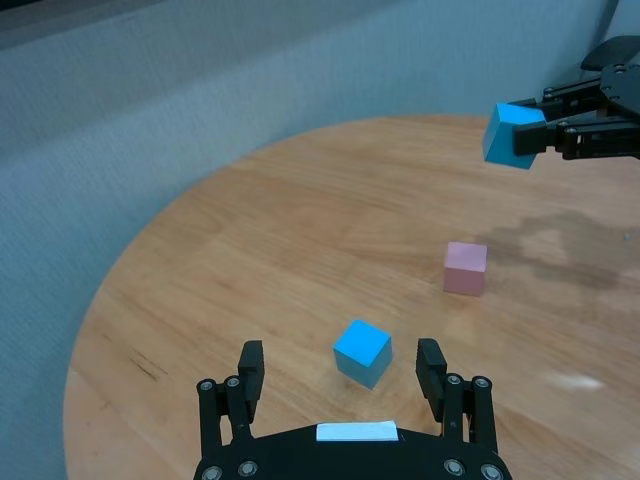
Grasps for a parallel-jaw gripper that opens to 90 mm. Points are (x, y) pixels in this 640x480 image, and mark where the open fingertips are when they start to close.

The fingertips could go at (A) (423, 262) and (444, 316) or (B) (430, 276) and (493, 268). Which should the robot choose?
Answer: B

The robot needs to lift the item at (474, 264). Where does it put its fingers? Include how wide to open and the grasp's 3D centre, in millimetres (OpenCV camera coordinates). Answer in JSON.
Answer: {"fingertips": [[431, 271], [497, 280]], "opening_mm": 53, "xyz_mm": [124, 26, 328]}

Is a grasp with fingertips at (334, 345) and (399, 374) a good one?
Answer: Yes

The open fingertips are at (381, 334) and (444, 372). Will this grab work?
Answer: No

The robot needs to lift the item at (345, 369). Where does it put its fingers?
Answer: [[329, 332], [408, 387]]

